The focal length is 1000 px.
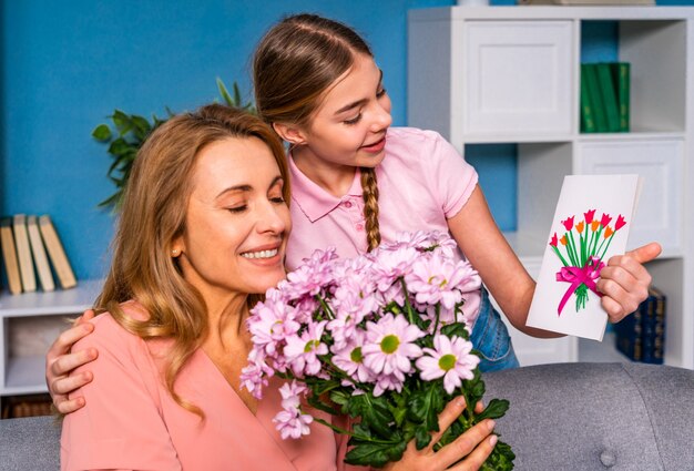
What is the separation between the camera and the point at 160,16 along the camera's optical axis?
12.3 feet

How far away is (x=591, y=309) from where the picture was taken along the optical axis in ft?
5.36

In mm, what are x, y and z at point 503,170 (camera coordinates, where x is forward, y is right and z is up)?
(4062, 634, 264)

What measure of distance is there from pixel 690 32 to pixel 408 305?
9.13 feet

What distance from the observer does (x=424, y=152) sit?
216 centimetres

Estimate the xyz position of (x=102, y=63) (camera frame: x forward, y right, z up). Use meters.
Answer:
(3.72, -0.91, 0.64)

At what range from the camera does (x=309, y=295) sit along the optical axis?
4.37 feet

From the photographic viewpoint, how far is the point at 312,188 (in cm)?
212

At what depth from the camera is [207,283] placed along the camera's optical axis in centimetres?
178

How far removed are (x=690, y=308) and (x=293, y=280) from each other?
285 cm

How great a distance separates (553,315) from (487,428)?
38cm

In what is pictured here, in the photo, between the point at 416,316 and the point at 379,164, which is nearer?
the point at 416,316

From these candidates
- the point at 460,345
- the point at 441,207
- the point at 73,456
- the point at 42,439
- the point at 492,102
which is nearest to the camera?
the point at 460,345

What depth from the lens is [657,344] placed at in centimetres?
385

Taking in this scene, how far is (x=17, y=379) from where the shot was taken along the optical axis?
11.2 feet

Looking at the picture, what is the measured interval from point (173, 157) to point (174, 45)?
7.13 ft

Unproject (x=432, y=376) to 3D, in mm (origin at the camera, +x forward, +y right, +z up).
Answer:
(1232, 105, -173)

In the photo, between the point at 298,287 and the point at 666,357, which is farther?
the point at 666,357

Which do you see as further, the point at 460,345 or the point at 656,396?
the point at 656,396

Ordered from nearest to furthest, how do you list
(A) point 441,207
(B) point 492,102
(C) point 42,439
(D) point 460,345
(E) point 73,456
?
(D) point 460,345
(E) point 73,456
(C) point 42,439
(A) point 441,207
(B) point 492,102

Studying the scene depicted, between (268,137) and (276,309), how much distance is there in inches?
23.1

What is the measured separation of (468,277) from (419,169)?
2.92 ft

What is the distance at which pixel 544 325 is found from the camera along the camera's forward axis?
5.56ft
